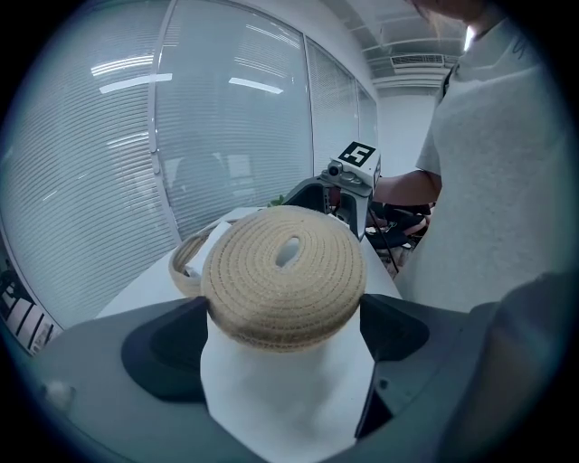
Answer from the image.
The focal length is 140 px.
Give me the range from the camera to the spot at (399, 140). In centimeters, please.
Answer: approx. 175.3cm
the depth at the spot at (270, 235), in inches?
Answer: approx. 4.7in
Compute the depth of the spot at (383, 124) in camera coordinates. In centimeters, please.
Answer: approx. 187.8cm
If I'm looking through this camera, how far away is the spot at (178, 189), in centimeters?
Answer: approx. 52.0cm
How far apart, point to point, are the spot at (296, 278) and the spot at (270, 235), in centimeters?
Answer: approx. 4.3cm
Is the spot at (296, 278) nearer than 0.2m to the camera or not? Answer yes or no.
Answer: yes
